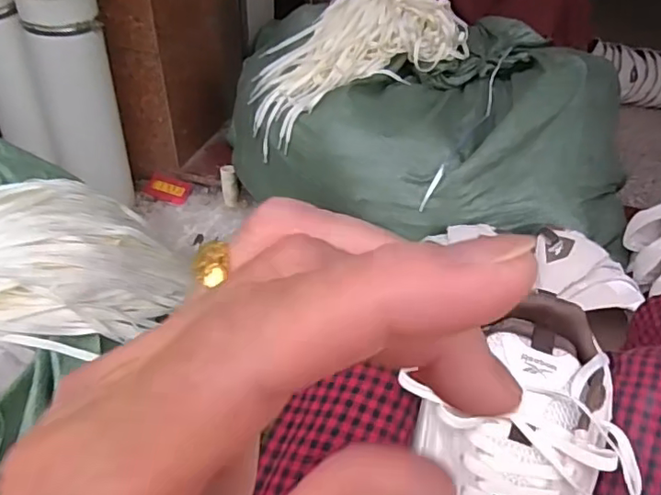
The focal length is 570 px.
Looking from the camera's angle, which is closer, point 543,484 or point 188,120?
point 543,484

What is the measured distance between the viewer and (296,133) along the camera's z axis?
0.857m

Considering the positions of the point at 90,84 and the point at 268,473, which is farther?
the point at 90,84

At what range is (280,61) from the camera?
3.134 ft

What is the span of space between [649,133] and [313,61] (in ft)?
3.014

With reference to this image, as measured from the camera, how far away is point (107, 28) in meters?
0.977

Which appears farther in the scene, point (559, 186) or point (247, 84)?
point (247, 84)

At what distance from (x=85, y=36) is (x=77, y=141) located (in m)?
0.186

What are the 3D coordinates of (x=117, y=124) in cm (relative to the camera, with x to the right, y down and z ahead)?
(-36.9, -21.8, 102.7)

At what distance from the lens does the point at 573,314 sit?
0.408 meters

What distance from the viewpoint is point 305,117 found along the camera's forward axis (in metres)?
0.842

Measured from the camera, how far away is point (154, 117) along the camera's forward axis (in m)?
1.091

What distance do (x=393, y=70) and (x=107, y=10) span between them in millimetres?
483

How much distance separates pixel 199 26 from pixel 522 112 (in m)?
0.621

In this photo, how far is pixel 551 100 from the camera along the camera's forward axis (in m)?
0.831

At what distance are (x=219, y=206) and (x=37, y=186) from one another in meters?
0.466

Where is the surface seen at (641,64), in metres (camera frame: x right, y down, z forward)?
(0.797, -0.470, 1.360)

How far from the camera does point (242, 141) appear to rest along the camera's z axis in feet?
3.260

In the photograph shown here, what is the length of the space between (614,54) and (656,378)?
1261 millimetres

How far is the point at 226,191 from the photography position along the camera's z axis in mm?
1103

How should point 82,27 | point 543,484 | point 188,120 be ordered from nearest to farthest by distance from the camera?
point 543,484
point 82,27
point 188,120

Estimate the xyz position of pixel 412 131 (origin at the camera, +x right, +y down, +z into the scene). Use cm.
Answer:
(12.1, -17.1, 81.4)

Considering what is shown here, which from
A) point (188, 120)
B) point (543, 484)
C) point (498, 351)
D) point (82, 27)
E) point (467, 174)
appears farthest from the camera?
point (188, 120)
